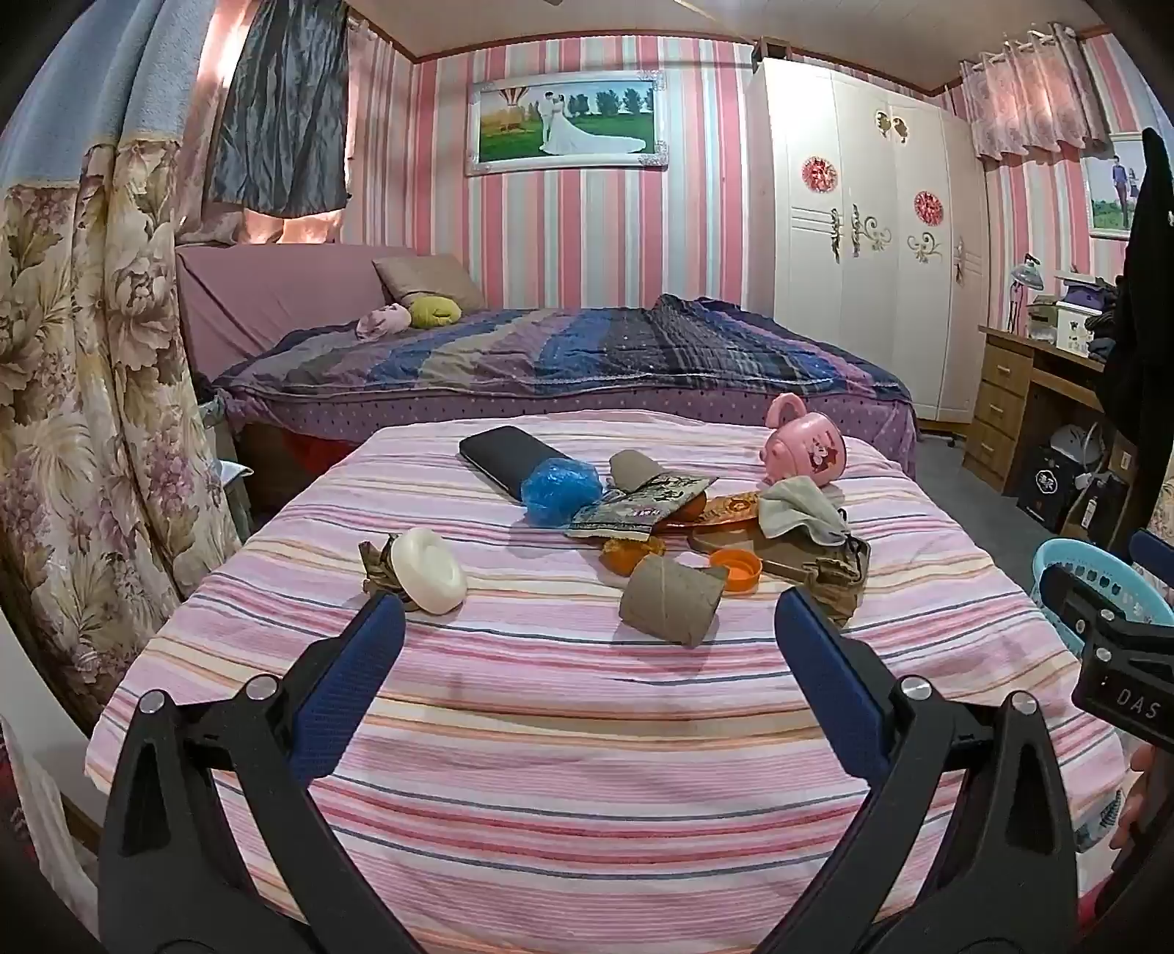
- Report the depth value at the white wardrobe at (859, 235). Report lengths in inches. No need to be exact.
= 74
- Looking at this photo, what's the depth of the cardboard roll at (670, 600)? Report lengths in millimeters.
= 251
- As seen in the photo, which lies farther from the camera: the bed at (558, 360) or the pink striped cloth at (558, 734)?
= bed
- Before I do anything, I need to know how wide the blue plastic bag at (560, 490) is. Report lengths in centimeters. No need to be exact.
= 7
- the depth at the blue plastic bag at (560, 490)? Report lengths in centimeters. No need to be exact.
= 37
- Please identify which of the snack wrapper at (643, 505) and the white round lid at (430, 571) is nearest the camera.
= white round lid
